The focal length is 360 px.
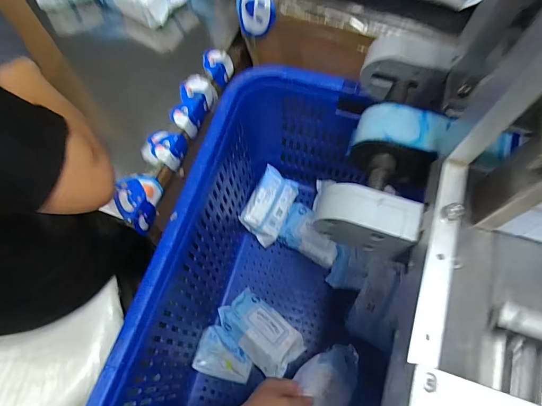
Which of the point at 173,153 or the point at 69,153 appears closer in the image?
the point at 69,153

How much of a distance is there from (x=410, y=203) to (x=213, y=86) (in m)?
0.457

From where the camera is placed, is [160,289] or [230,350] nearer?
[160,289]

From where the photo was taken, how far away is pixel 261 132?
78.5 cm

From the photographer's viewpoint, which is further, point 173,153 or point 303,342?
point 303,342

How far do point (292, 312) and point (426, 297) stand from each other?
0.582 meters

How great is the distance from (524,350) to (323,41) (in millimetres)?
541

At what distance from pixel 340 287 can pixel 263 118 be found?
41.8 centimetres

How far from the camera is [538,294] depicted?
12.81 inches

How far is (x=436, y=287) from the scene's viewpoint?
30.4cm

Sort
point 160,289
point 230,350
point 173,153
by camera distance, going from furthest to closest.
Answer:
point 230,350, point 173,153, point 160,289

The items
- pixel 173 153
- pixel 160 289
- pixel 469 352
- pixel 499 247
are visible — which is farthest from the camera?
pixel 173 153

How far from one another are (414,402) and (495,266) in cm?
15.8

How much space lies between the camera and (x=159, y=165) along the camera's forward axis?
0.602 m

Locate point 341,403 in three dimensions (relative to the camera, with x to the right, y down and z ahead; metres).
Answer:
(0.109, 0.307, 0.559)

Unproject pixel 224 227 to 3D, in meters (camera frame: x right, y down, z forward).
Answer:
(-0.098, 0.052, 0.770)

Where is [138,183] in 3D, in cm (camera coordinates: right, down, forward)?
(-21.4, -3.2, 58.8)

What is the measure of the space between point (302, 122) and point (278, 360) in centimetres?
49.5

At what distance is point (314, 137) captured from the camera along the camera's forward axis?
2.595 ft

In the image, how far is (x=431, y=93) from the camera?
1.576ft

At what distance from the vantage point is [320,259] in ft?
2.816

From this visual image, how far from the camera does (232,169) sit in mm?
736

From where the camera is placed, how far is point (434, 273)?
1.009 feet
